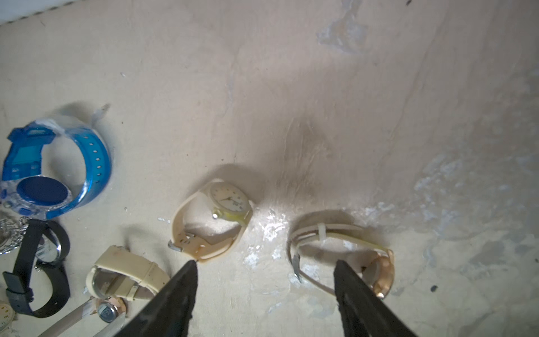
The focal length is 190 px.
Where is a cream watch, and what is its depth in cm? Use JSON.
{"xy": [227, 201], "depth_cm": 13.3}
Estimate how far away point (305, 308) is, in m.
0.16
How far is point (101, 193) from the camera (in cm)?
17.6
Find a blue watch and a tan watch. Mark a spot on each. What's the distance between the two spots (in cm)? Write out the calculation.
Blue watch: at (53, 198), depth ≈ 16.2 cm
Tan watch: at (379, 273), depth ≈ 13.0 cm
Offset across the image ≈ 26.4 cm
Depth offset = 16.2 - 13.0 = 3.2 cm
Straight-line distance = √(offset across the image² + depth offset²) = √(26.4² + 3.2²) = 26.6 cm
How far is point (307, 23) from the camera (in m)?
0.13
